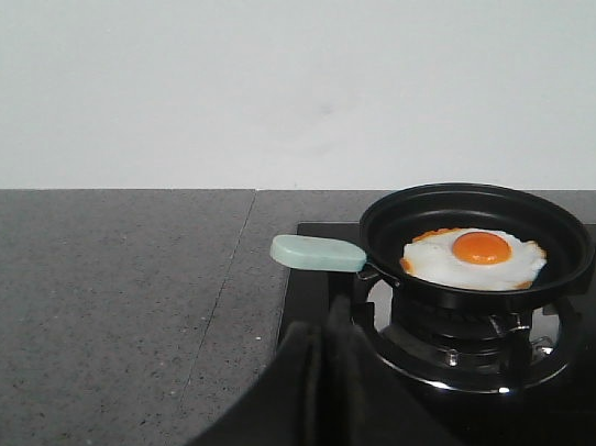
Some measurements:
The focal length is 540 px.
<question>longest dimension the pale green handle</question>
<answer>roughly 6.1 cm</answer>
<question>Checking: how far is the pale green handle seen at x=297, y=252 from the fried egg seen at x=463, y=257?</question>
<answer>roughly 13.6 cm</answer>
<question>I'd like to know which is nearer the camera: the pale green handle or the fried egg.</question>
<answer>the pale green handle</answer>
